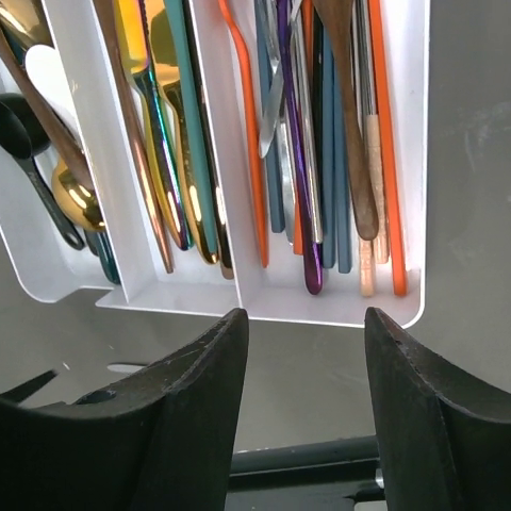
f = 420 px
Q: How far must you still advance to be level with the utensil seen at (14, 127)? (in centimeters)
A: 13.6 centimeters
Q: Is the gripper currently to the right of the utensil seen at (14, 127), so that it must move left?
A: Yep
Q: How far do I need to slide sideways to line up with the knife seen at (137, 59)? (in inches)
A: 3.7 inches to the left
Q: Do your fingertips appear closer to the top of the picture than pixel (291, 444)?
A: Yep
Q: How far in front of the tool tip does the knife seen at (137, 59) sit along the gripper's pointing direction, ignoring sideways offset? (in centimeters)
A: 15.1 centimeters
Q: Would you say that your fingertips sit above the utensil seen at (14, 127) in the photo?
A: Nope
